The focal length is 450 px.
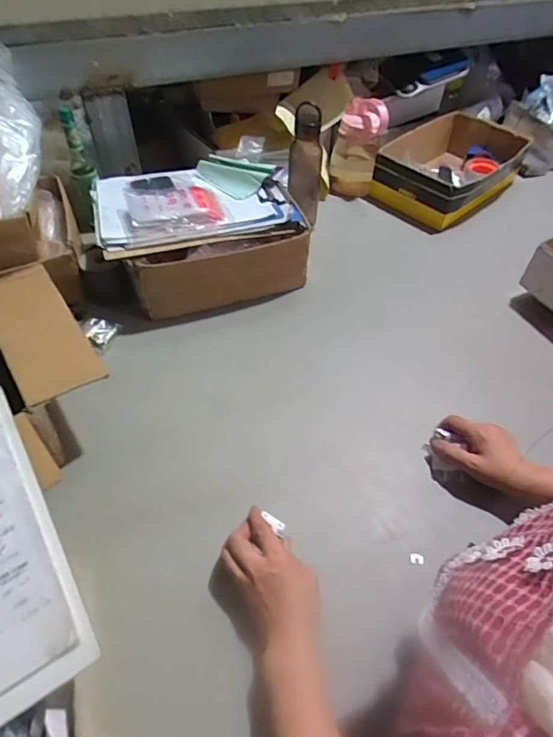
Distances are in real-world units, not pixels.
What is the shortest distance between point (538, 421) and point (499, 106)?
3.454 ft

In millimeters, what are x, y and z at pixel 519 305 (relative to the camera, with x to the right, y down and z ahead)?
(459, -120, 851)

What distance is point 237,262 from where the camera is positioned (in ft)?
2.538

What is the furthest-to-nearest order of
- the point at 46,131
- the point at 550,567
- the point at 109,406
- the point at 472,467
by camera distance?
the point at 46,131 > the point at 109,406 > the point at 472,467 > the point at 550,567

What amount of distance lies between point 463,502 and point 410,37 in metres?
1.036

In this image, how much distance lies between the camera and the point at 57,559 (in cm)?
42.9

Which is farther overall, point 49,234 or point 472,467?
point 49,234

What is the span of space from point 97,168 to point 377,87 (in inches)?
30.18

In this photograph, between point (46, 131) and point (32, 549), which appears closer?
point (32, 549)

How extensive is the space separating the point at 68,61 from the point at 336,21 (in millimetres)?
554

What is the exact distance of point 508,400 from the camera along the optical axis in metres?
0.738

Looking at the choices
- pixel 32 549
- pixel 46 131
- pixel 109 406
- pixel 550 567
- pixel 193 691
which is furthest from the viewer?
pixel 46 131

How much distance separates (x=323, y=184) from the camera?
106.6 cm

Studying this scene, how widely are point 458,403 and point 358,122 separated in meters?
0.684

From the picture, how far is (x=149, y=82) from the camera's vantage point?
0.847m

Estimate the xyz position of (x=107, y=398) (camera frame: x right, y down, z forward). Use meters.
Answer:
(-0.258, 0.047, 0.690)

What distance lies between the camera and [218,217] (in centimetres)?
77.4

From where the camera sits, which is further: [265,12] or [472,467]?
[265,12]

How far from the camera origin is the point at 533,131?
116.6cm

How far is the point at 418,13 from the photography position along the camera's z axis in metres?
1.001

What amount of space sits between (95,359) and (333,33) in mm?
872

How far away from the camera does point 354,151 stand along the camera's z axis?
107.7 centimetres

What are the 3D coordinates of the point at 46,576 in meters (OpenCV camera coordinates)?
(-0.214, 0.194, 0.419)
